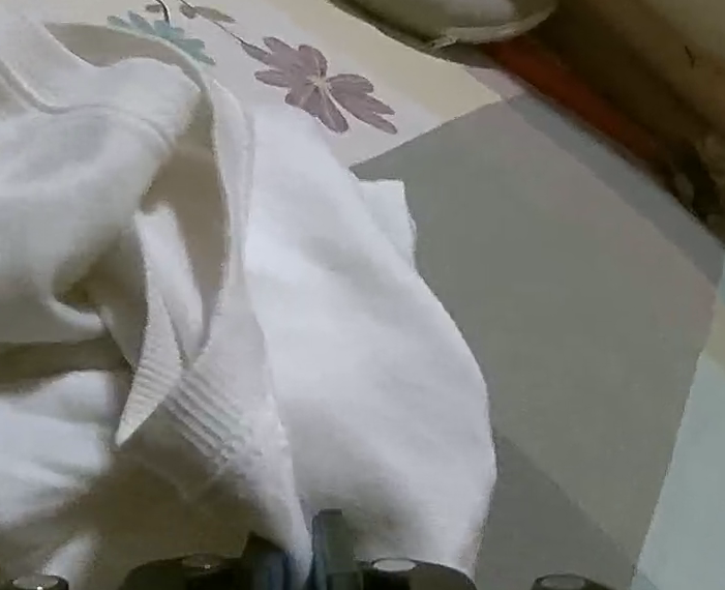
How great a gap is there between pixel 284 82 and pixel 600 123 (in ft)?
1.274

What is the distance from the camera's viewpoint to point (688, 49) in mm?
739

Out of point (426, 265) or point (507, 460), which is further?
point (426, 265)

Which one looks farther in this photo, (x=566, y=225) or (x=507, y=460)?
(x=566, y=225)

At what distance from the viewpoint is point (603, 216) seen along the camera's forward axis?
1.880ft

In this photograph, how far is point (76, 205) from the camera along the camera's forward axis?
136 millimetres

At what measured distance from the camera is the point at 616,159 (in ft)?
2.268

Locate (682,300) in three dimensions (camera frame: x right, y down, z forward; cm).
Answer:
(24.2, 0.1, 54.8)

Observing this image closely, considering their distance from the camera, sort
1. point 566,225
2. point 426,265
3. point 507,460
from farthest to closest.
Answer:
point 566,225
point 426,265
point 507,460

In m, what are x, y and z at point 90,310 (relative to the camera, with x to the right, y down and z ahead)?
(-0.051, 0.002, 0.138)

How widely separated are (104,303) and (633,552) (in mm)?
283

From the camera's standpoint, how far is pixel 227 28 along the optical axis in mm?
493

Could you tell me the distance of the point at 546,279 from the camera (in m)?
0.458

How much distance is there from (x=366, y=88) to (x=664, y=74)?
0.421 metres

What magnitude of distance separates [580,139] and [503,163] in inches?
6.78

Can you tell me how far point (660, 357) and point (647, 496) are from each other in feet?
0.433

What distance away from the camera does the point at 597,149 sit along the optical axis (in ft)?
2.235

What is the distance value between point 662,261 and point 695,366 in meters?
0.117

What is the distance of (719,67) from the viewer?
726 millimetres

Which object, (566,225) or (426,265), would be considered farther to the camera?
(566,225)

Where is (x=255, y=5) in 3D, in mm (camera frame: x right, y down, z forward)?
(-76, -216, 543)

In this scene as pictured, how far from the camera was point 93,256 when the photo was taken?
138mm

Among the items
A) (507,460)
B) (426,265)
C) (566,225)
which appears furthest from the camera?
(566,225)
